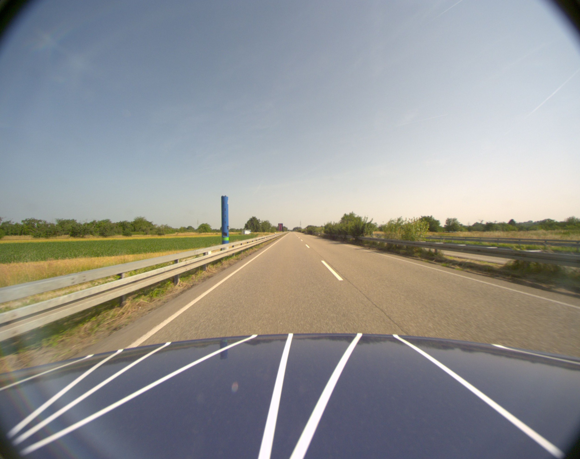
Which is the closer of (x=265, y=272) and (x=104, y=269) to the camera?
(x=265, y=272)

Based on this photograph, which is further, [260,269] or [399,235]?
[399,235]

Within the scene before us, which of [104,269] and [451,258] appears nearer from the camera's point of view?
[451,258]

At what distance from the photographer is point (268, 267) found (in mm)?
9294

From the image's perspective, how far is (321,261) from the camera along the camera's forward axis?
10.4 meters

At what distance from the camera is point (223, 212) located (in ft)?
44.2

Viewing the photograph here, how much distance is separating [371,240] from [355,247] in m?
2.08

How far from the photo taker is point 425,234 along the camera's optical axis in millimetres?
11509

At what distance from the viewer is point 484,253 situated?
7279 mm

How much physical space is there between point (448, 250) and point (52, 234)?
116 metres

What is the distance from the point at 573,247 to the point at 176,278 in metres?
29.3

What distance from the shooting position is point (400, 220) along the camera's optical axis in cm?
1443

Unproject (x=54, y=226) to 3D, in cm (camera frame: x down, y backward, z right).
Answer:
(-180, -7711, -8947)

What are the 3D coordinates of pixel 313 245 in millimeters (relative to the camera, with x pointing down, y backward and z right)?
(1384, -20955, 2272)

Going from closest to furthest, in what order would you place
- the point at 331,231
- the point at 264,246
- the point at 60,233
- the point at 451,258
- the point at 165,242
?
the point at 451,258
the point at 264,246
the point at 331,231
the point at 165,242
the point at 60,233

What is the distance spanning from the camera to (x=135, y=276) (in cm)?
451

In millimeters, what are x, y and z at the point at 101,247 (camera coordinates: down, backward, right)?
(2831, -37125, -34506)

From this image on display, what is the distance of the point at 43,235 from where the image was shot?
73478 mm

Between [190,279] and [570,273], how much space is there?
35.8 ft

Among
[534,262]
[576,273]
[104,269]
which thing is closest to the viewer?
[576,273]

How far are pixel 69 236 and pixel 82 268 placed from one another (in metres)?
100

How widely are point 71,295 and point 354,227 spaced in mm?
20780

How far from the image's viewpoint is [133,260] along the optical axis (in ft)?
51.6
